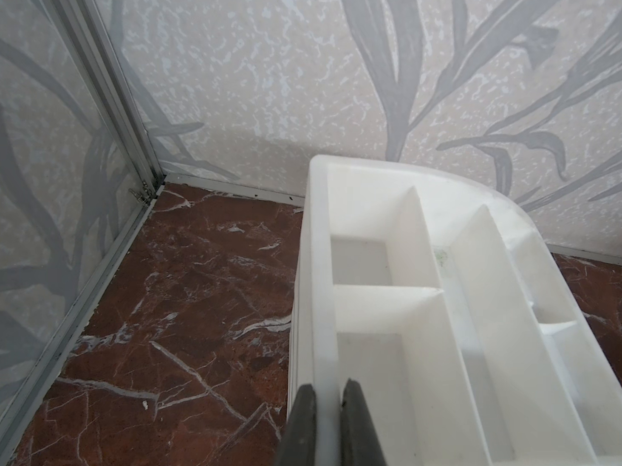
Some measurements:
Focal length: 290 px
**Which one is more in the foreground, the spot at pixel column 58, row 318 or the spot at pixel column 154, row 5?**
the spot at pixel column 154, row 5

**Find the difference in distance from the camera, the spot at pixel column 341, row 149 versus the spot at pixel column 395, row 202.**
24.6 cm

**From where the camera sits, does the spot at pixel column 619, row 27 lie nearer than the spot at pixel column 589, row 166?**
yep

